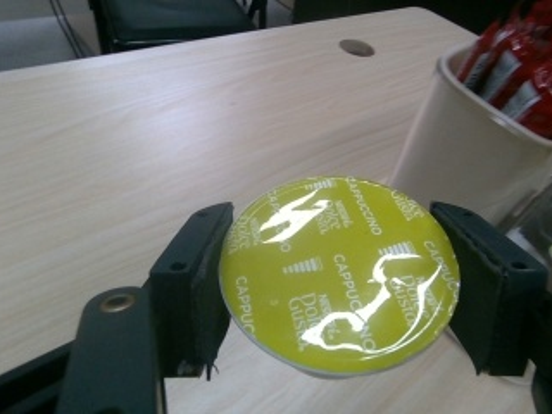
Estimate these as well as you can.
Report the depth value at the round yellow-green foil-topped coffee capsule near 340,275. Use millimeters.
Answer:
77
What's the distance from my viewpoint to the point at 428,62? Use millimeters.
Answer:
499
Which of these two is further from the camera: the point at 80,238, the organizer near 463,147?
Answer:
point at 80,238
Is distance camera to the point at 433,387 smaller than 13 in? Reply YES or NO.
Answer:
YES
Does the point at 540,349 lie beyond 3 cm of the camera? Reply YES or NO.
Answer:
YES
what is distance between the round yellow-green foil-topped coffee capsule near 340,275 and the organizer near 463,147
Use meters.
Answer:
0.13
